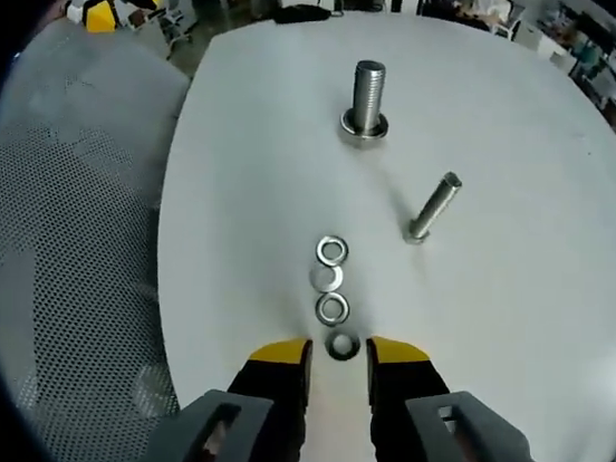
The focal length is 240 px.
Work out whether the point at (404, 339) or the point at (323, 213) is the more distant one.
The point at (323, 213)
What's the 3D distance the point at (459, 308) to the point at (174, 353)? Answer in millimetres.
185 millimetres
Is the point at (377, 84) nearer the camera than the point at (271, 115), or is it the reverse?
The point at (377, 84)
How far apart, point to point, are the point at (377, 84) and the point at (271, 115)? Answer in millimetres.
108 millimetres
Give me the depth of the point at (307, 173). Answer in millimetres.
165 millimetres
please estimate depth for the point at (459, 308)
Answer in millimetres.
118 millimetres
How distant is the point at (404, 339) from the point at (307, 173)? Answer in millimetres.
126 millimetres
